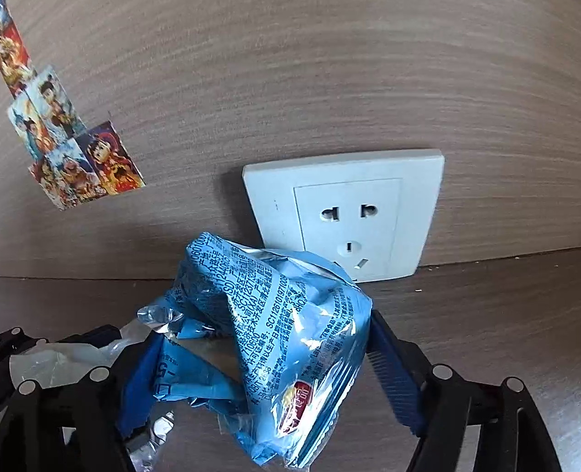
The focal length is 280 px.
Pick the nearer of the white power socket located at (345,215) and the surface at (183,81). Going with the surface at (183,81).
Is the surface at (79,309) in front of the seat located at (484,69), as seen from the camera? I can't spot any seat.
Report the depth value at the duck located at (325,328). No duck in view, so I can't say.
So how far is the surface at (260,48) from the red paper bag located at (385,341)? I can't find the red paper bag in this picture.
